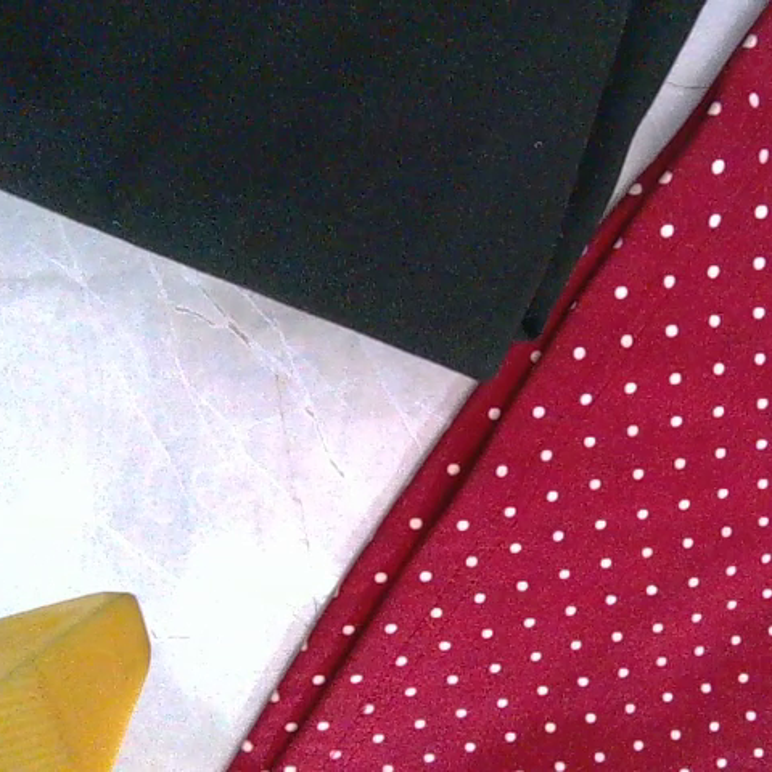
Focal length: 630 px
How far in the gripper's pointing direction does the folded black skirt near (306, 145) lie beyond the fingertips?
Approximately 0.044 m.
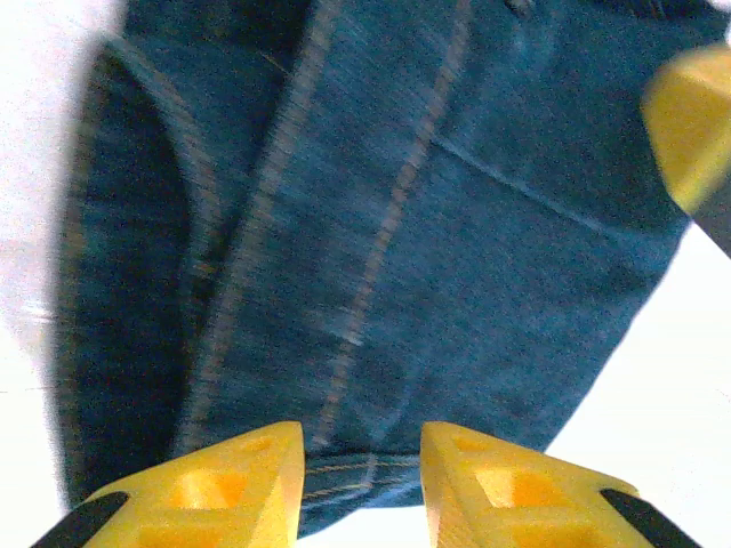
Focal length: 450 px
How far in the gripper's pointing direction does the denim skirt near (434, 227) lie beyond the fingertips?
Approximately 0.072 m.
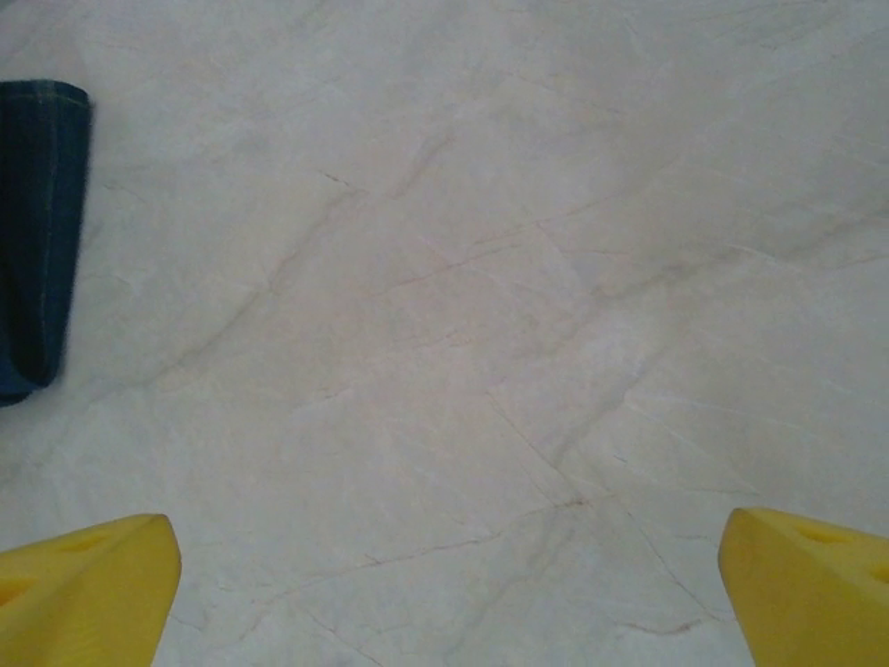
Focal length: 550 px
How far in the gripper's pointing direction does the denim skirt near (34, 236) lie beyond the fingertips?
Approximately 0.284 m.
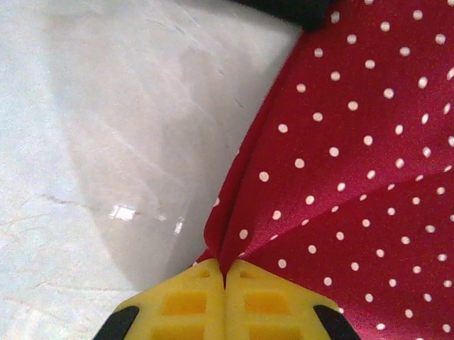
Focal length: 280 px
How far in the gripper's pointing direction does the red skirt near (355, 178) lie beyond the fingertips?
Approximately 0.042 m.
